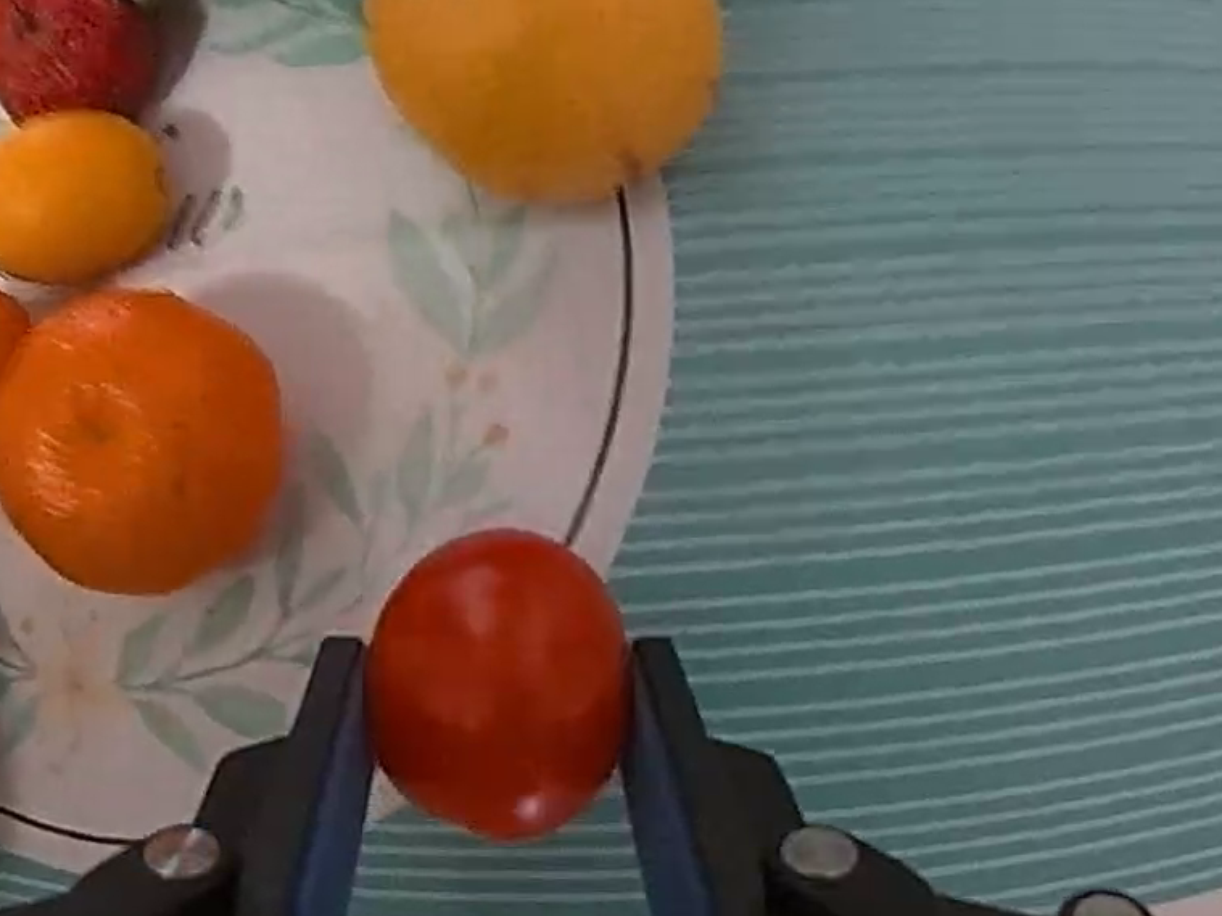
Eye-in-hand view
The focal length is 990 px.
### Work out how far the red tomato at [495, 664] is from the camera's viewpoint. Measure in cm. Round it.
Estimated at 10 cm.

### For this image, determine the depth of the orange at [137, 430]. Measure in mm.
129 mm from the camera.

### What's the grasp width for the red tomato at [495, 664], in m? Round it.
0.03 m or so.

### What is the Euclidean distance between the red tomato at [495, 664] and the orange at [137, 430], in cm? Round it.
About 6 cm, straight-line.

